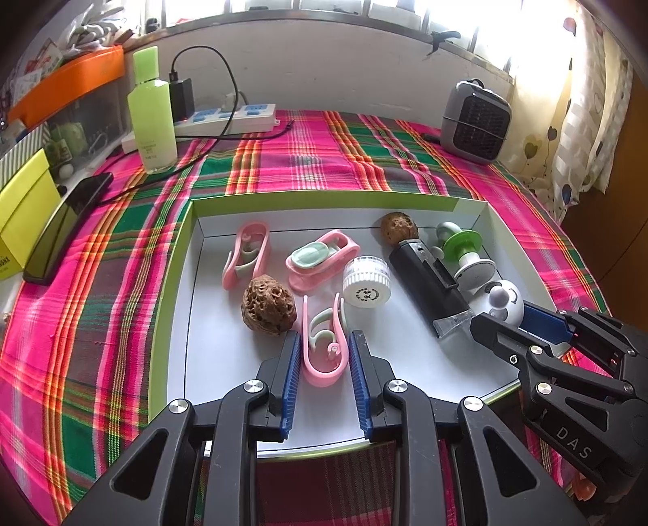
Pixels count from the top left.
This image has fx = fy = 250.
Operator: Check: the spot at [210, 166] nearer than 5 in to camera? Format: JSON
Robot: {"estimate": false}
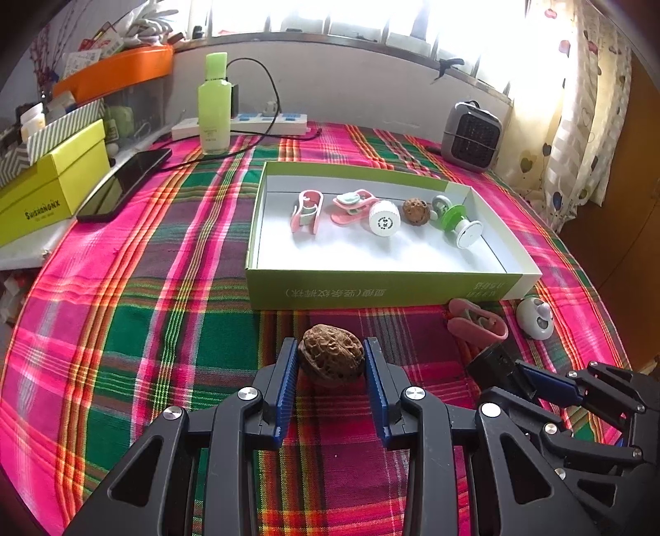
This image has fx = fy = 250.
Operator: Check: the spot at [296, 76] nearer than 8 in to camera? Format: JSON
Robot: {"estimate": false}
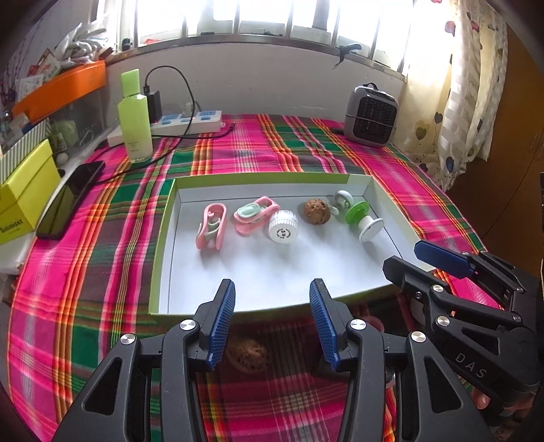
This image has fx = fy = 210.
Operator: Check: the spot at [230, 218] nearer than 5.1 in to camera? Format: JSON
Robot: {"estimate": false}
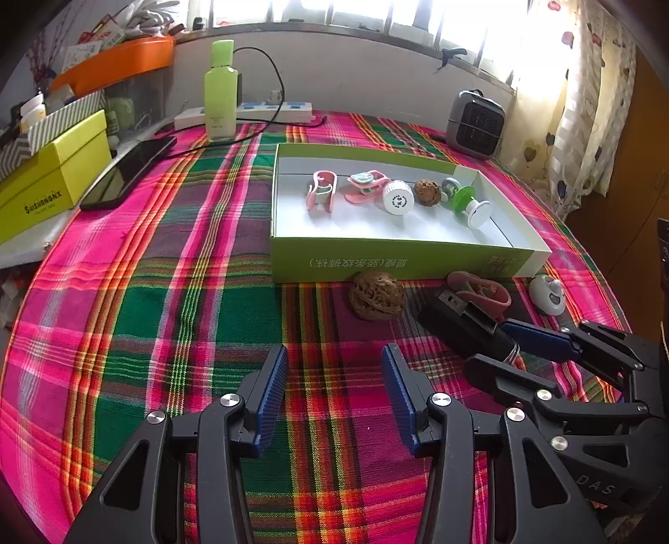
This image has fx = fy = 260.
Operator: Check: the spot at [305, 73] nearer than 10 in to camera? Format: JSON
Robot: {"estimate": false}
